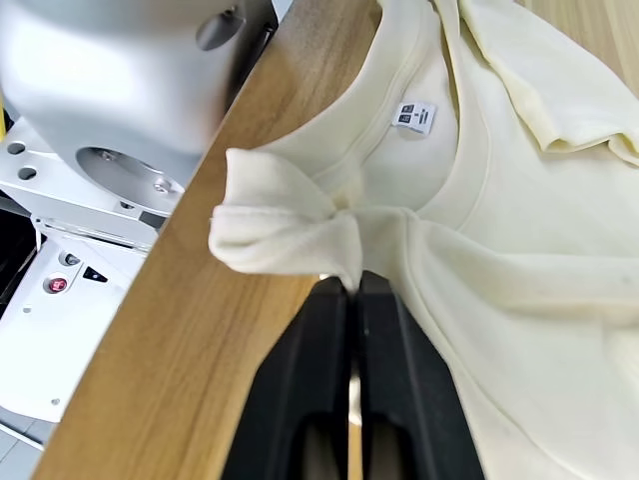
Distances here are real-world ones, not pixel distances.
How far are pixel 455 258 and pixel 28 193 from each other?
0.266m

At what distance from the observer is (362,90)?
0.492 ft

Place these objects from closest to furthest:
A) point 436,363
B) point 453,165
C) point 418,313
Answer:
point 436,363
point 418,313
point 453,165

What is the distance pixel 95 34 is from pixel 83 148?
66mm

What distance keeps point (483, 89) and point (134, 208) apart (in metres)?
0.234

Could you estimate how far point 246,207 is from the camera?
0.094m

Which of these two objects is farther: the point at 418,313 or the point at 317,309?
the point at 418,313

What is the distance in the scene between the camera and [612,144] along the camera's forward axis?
18.1 centimetres

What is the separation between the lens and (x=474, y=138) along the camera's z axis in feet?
0.533

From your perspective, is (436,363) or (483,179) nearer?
(436,363)

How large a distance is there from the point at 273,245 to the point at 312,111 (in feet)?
0.261

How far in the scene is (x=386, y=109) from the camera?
0.513ft

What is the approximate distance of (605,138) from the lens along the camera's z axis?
17.9 centimetres

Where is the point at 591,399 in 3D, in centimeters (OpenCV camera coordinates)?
(10.4, 5.6, 11.7)

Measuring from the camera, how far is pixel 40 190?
0.646 ft

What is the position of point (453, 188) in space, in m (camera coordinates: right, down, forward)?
(0.062, -0.033, 0.147)

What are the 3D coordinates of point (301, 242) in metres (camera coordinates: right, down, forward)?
(-0.007, -0.004, 0.093)

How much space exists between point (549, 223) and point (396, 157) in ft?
0.277

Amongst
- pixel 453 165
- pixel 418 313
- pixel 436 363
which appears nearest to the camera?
pixel 436 363

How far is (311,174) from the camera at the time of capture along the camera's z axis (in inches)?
4.76

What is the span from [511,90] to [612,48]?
0.513 ft

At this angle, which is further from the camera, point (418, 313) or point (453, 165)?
point (453, 165)

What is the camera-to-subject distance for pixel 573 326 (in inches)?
4.95
